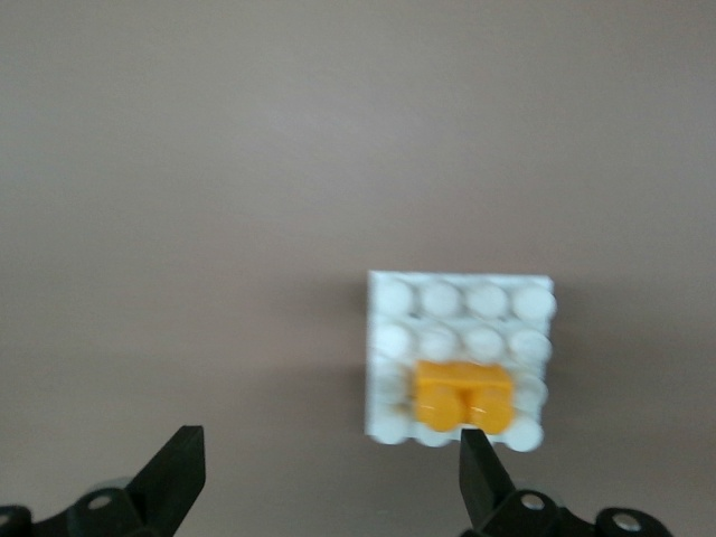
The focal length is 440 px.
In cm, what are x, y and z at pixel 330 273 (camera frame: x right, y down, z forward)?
(-2.3, 0.0, 32.0)

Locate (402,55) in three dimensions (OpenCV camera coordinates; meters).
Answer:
(0.028, -0.148, 0.292)

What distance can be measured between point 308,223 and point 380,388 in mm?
132

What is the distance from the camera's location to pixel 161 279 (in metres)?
0.33

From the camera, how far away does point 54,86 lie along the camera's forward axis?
31.1cm

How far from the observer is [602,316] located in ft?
1.02

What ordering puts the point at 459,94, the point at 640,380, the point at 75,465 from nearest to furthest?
the point at 459,94
the point at 640,380
the point at 75,465

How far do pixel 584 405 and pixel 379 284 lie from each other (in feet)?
0.59

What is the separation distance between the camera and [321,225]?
0.32 metres

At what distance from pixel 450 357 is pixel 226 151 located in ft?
0.71

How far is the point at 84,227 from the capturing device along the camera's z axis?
32.7 centimetres

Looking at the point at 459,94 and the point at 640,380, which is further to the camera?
the point at 640,380

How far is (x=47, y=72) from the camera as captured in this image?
1.018 feet

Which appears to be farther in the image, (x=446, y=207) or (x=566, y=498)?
(x=566, y=498)

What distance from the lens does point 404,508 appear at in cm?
34.7

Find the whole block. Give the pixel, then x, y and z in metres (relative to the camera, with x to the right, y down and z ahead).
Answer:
(461, 394), at (0.065, 0.078, 0.280)

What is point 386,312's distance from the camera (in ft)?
1.00

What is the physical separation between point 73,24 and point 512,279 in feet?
1.18
